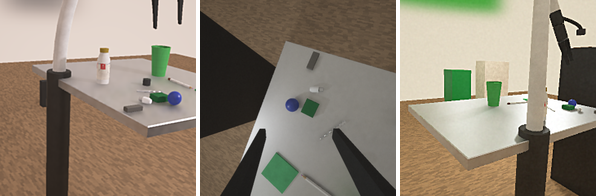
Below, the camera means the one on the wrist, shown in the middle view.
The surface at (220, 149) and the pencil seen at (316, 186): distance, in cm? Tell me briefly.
~146.3 centimetres
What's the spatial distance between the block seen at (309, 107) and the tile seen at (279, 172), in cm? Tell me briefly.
Around 22.5 centimetres.
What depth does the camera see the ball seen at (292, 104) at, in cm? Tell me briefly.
Close to 29.3 centimetres.
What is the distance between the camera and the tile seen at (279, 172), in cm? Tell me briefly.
It's about 33.3 centimetres away.
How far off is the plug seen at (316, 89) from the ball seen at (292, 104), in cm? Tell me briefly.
Roughly 8.0 centimetres in a straight line.
